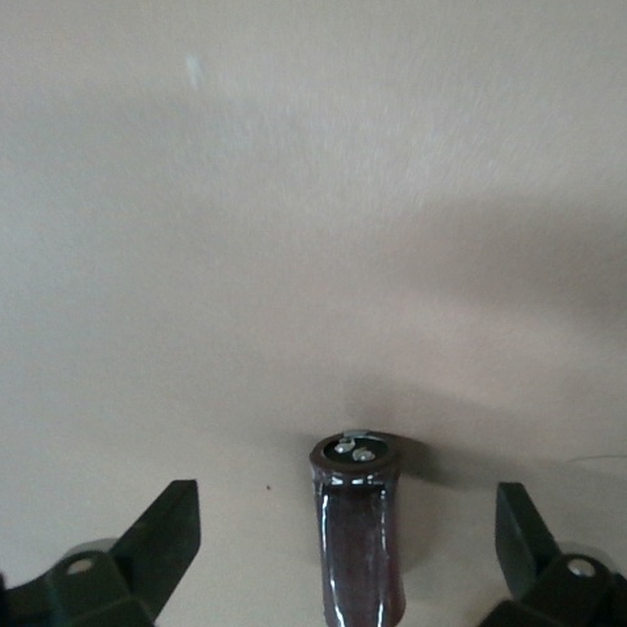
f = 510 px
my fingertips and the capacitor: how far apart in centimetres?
around 1.0 centimeters

